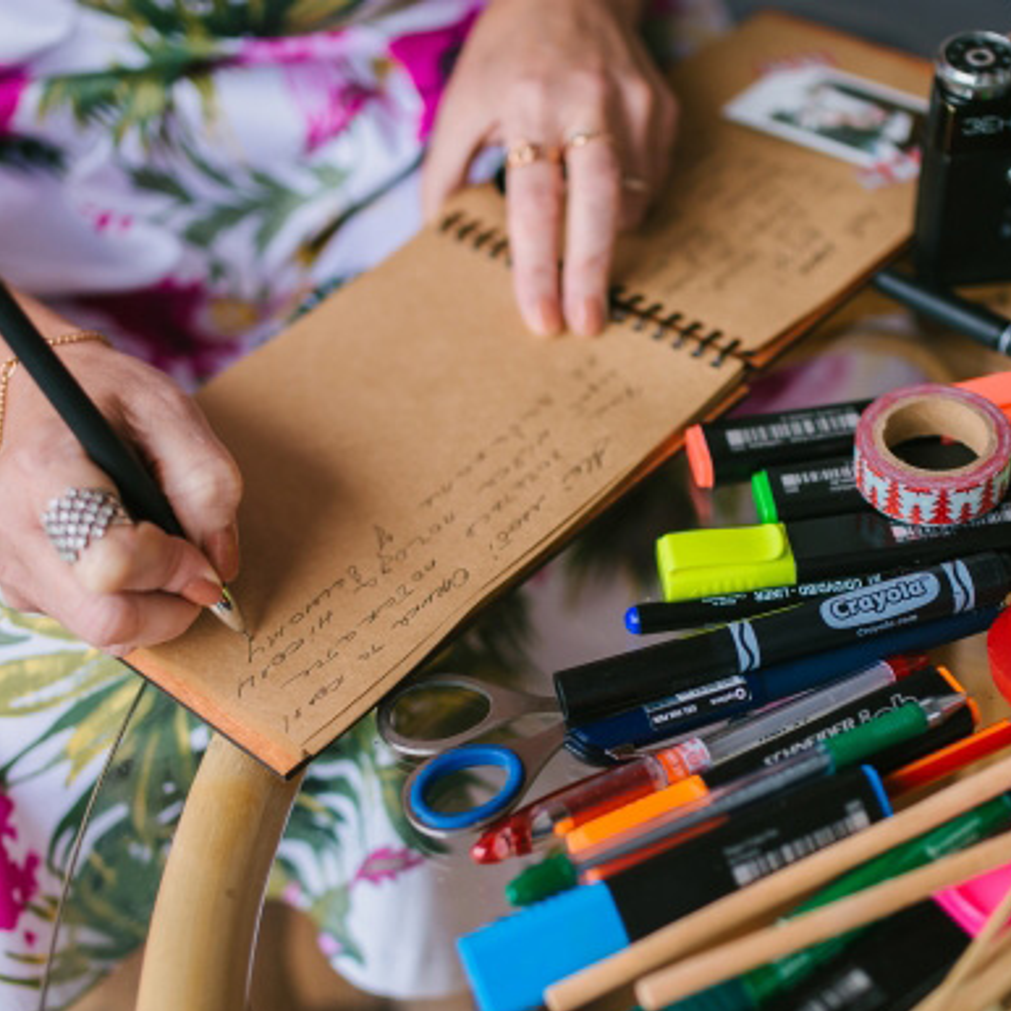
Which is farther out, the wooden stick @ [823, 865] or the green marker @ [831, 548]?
green marker
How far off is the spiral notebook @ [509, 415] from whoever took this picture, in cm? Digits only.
57.9
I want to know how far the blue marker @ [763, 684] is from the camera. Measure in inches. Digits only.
19.9
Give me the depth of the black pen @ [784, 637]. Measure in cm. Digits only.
50.3
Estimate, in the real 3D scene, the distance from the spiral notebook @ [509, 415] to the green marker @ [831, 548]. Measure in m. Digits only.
0.115
